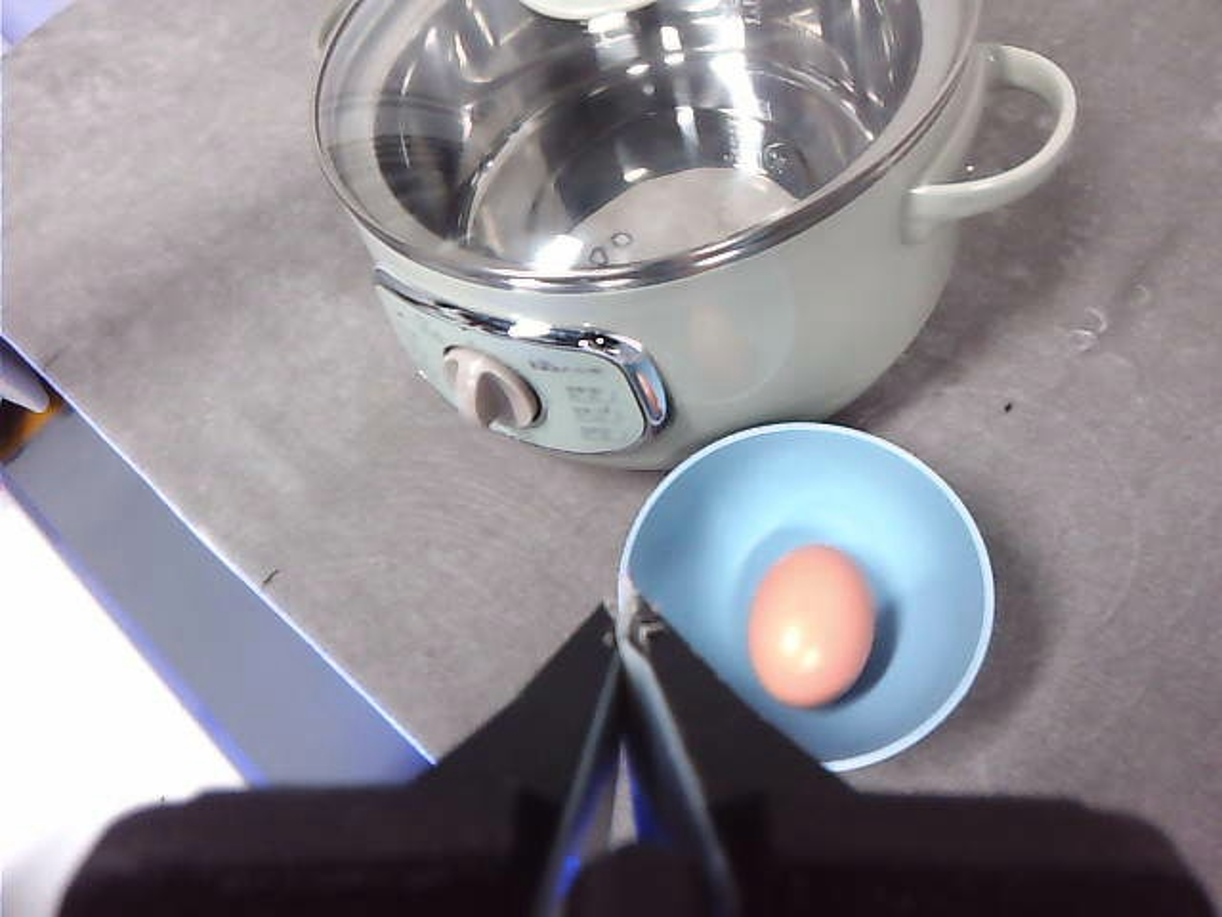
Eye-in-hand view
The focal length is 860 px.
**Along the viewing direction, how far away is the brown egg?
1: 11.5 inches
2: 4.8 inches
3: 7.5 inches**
1

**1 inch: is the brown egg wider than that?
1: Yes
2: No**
1

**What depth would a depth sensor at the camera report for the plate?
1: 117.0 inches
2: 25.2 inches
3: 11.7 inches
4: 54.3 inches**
3

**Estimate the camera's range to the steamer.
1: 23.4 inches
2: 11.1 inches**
2

